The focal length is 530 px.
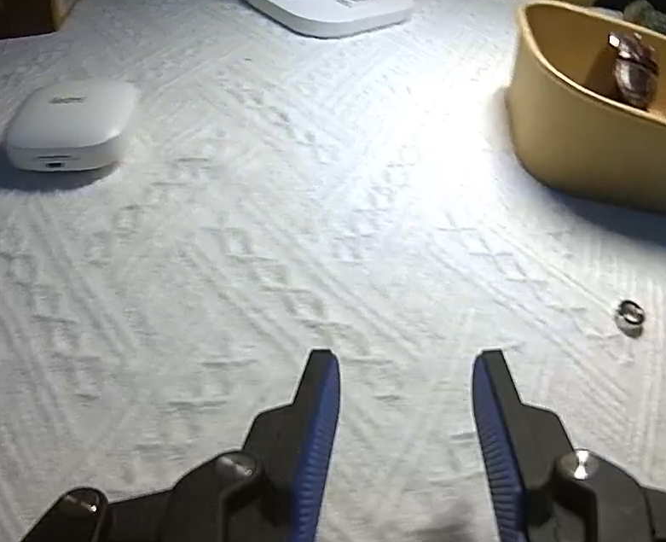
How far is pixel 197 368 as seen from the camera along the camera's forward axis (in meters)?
0.156

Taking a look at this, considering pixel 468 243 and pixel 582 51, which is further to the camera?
pixel 582 51

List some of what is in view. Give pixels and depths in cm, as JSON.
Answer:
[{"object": "white earbud case", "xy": [72, 119], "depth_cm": 19.1}]

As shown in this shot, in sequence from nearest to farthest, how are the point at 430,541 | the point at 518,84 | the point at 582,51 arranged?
the point at 430,541, the point at 518,84, the point at 582,51

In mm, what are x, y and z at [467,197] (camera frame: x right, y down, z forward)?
(58, -31, 219)

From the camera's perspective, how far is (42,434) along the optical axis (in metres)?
0.134

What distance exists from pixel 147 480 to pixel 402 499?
2.77 inches

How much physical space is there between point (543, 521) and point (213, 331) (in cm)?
12.0

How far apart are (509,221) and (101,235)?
16.5 cm

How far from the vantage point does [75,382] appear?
14.6cm

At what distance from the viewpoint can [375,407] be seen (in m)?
0.154

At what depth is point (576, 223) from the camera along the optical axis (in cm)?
21.5

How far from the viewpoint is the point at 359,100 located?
25.9 cm

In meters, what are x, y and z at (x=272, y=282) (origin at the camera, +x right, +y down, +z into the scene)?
(-0.021, 0.004, 0.180)

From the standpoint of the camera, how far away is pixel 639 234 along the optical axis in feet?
0.705

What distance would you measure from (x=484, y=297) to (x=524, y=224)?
0.159ft

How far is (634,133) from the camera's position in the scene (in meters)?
0.188

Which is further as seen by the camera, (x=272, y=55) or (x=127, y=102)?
(x=272, y=55)
